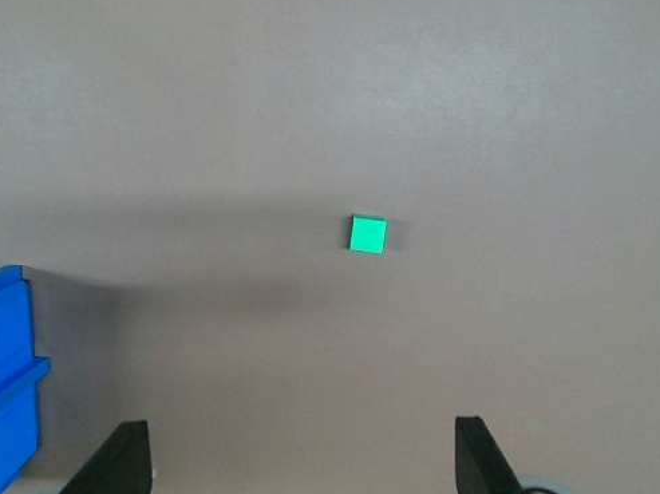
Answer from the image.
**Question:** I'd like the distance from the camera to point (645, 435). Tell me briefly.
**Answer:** Close to 62.5 cm.

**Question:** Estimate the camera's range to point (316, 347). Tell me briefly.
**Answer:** Looks like 62.3 cm.

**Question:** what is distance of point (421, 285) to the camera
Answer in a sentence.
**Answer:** It's roughly 59.9 cm from the lens.

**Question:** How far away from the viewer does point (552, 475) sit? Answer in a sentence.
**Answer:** The camera is 64.3 cm from point (552, 475).

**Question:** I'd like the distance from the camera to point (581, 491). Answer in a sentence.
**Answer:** Its depth is about 64.6 cm.

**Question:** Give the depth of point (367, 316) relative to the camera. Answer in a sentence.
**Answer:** I'd say 61.1 cm.

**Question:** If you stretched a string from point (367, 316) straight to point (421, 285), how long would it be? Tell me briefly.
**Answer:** approx 7.2 cm

